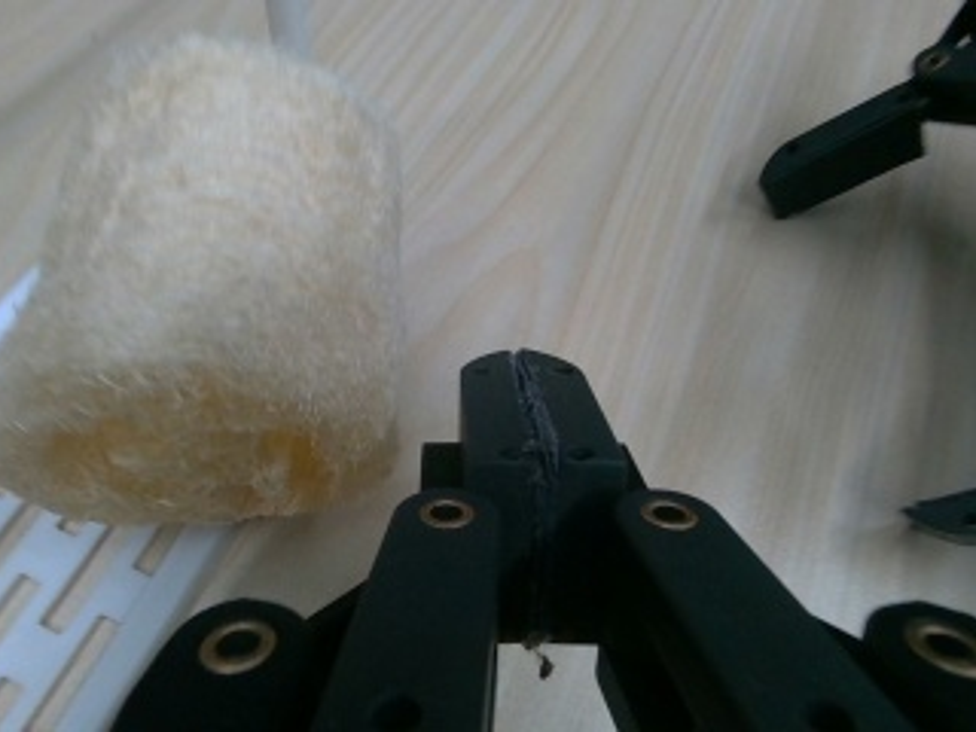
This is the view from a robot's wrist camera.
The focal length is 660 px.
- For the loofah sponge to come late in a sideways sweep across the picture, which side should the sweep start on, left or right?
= right
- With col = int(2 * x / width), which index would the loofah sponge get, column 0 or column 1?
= column 0
